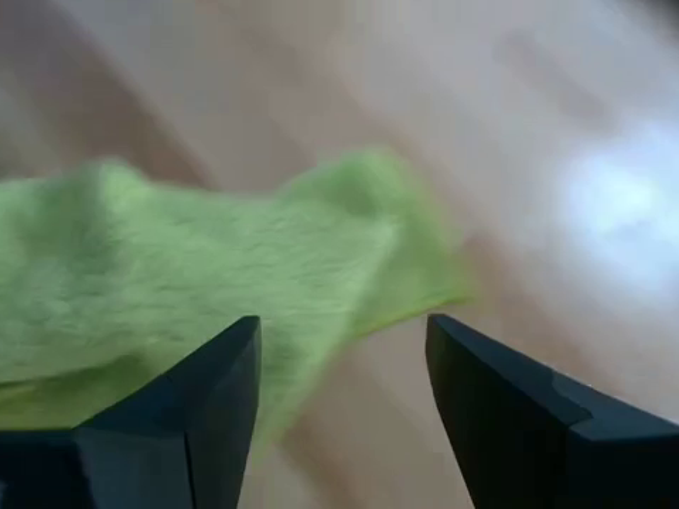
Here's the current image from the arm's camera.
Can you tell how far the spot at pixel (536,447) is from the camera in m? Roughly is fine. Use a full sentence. From the lens, the spot at pixel (536,447) is about 0.07 m away.
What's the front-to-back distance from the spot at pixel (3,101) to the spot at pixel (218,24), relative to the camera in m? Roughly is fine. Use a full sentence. The depth of the spot at pixel (218,24) exceeds that of the spot at pixel (3,101) by 0.05 m.
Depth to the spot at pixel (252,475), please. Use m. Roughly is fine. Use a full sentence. The spot at pixel (252,475) sits 0.15 m from the camera.
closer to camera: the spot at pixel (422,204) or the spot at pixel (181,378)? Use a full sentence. Between the spot at pixel (422,204) and the spot at pixel (181,378), the one that comes first in depth is the spot at pixel (181,378).
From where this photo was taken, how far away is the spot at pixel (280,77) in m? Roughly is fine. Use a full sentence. The range from the camera to the spot at pixel (280,77) is 0.23 m.
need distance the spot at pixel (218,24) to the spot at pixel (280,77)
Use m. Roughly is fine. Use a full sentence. distance from the spot at pixel (218,24) to the spot at pixel (280,77) is roughly 0.05 m
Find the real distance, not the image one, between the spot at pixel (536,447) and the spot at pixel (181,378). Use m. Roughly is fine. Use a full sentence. The vector from the spot at pixel (536,447) to the spot at pixel (181,378) has a length of 0.05 m.
